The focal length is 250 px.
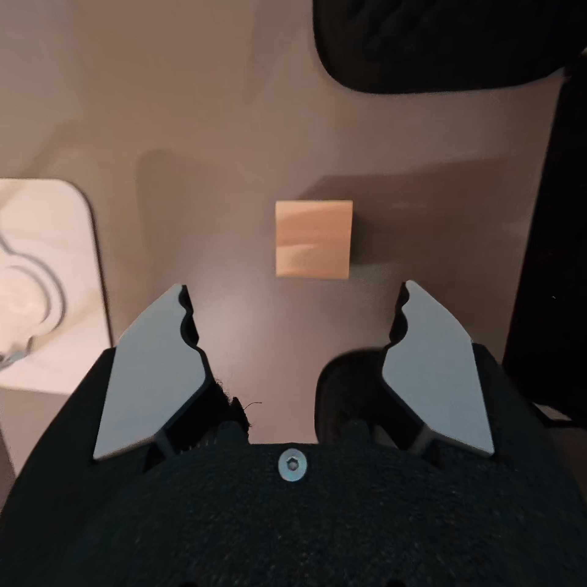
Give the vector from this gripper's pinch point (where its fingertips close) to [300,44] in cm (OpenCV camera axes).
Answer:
(0.5, -17.7, 3.9)

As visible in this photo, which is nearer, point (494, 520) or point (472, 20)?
point (494, 520)

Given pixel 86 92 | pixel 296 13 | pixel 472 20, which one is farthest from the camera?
pixel 86 92

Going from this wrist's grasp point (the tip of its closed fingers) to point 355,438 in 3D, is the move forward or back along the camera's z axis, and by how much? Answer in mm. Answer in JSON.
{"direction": "back", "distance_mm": 88}

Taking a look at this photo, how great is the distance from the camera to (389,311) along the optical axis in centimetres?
22.3

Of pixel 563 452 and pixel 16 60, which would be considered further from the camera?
pixel 563 452

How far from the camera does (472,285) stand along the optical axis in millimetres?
209

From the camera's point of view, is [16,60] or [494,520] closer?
[494,520]

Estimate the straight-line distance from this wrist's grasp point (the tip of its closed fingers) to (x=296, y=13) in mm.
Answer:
198

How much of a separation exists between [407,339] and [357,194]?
0.154 m

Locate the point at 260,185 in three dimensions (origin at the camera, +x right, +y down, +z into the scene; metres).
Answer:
(-0.028, -0.093, 0.210)

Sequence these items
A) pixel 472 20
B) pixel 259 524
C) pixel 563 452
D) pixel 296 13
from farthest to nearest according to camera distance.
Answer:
pixel 563 452 > pixel 296 13 > pixel 472 20 > pixel 259 524

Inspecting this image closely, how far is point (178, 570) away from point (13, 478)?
19.89 inches

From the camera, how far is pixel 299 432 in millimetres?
264

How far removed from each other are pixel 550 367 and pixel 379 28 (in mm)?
305

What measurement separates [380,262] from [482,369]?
0.493 ft

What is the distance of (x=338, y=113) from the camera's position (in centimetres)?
19.1

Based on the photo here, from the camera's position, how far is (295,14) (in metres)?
0.179

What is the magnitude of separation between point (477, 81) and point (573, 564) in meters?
0.244

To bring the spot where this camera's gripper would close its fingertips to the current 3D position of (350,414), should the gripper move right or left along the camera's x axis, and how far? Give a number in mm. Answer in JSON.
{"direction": "right", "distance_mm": 53}

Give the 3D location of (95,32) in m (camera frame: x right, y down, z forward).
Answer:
(-0.158, -0.208, 0.197)

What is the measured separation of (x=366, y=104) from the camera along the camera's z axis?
188 mm

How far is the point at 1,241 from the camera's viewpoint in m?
0.246

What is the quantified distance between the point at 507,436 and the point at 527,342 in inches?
8.82

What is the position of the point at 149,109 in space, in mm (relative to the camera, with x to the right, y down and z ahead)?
(-120, -154, 206)

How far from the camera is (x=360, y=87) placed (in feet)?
0.591

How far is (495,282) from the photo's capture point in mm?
207
